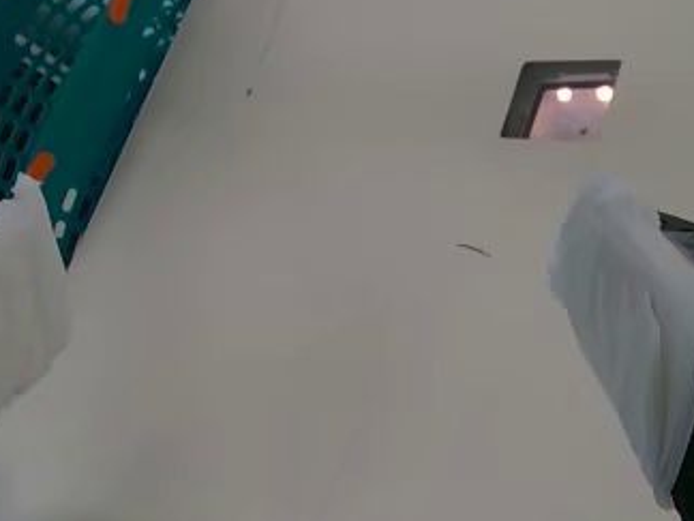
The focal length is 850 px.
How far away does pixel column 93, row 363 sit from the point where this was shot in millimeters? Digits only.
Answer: 627
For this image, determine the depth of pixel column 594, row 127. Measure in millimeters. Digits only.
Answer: 450
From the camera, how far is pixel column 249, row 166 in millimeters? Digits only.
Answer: 607
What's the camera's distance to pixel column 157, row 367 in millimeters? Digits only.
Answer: 584
